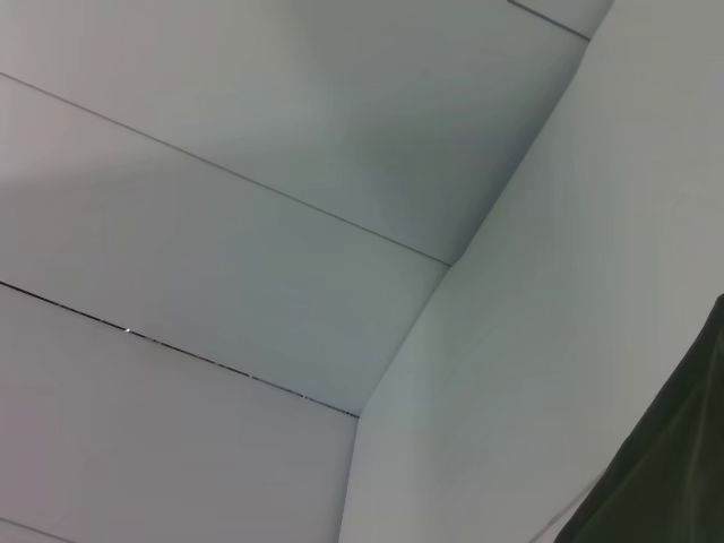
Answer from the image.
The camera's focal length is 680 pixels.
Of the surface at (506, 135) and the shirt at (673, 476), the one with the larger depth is the surface at (506, 135).
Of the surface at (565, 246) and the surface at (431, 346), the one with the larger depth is the surface at (431, 346).
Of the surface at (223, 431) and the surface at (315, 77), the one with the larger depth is the surface at (223, 431).
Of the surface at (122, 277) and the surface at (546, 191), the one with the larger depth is the surface at (122, 277).
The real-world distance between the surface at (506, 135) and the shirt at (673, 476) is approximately 651 millimetres.
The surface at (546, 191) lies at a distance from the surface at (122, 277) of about 702 millimetres.
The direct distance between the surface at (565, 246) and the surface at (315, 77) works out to 435 millimetres.
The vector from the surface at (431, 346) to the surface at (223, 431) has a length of 394 millimetres.
